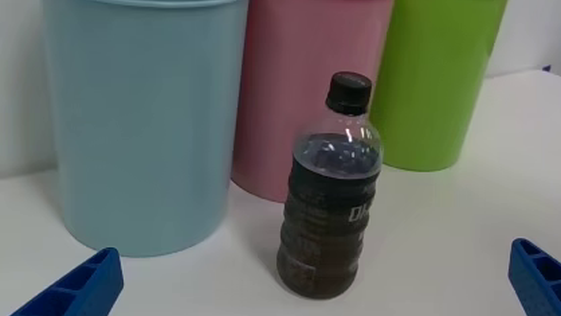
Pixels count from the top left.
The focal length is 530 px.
need width of the bottle

6.4 centimeters

What would the bottle measure tip to tip?

18.5 centimeters

Tell me the distance from the camera to the pink bin.

45.8 centimeters

What is the distance between the camera and the bottle?

37.9 centimeters

